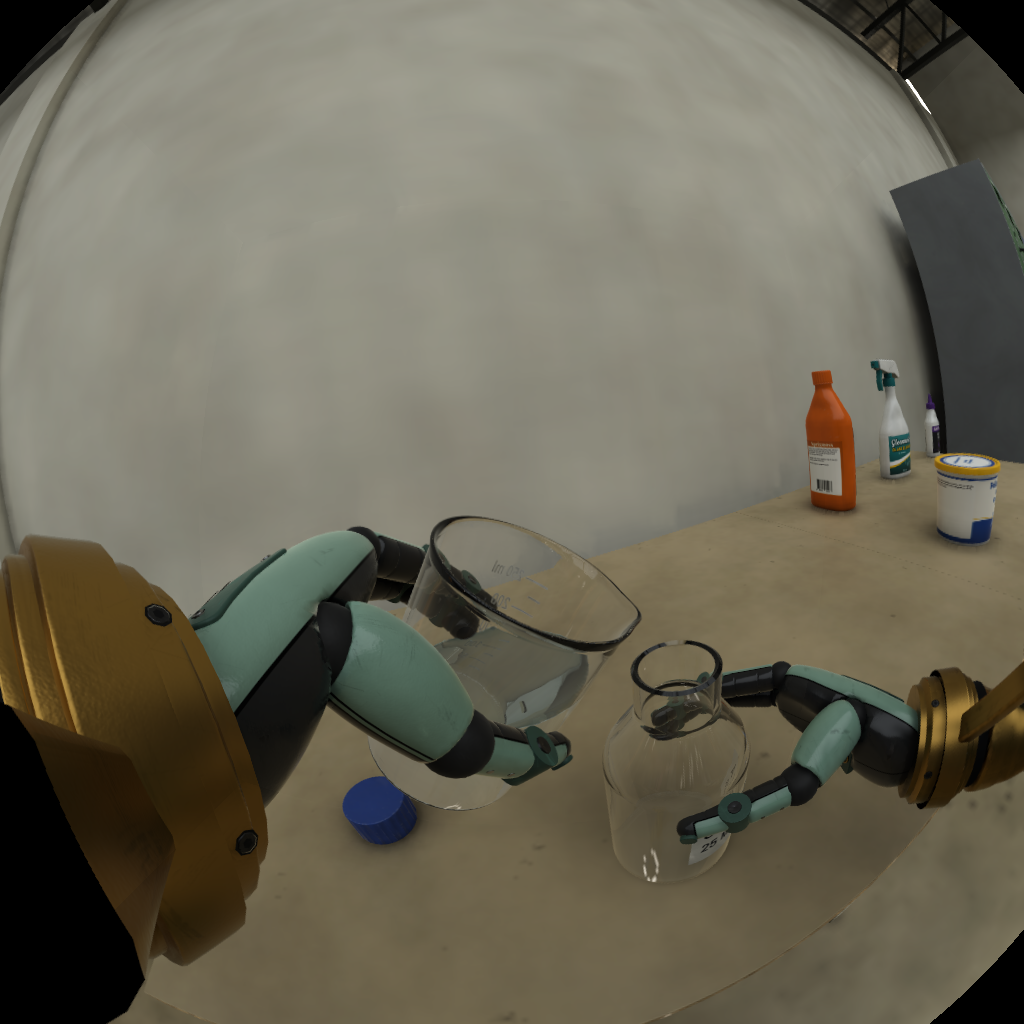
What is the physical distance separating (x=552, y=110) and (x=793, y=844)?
114.1 cm

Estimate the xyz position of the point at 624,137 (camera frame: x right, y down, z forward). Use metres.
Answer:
(0.251, -0.836, 0.583)

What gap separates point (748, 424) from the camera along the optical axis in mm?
738

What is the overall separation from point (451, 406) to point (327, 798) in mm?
566

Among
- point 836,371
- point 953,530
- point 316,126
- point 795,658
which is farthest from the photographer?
point 836,371

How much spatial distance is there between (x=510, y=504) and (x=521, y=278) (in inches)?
15.75

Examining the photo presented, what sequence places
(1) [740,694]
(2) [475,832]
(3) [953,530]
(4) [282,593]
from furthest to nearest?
(3) [953,530], (2) [475,832], (1) [740,694], (4) [282,593]

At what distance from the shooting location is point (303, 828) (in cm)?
20.3

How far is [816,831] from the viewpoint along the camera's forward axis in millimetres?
125

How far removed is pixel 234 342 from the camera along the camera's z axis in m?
0.54

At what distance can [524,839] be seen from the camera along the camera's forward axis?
190 millimetres

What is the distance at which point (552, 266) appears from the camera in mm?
618

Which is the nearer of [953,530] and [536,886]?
[536,886]

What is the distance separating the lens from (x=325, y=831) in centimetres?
20.2

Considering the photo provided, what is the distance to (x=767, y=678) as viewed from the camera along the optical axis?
16.0 cm

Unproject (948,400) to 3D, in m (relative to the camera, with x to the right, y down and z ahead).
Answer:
(1.579, -0.403, 0.766)

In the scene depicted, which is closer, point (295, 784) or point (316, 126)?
point (295, 784)

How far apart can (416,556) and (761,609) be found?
0.40m

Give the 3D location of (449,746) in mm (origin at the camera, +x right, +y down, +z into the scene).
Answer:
(-13, 50, 74)

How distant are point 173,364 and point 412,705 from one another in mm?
824

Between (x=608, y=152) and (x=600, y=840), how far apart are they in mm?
1058

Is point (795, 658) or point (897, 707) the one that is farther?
point (795, 658)

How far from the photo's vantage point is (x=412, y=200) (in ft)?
1.81
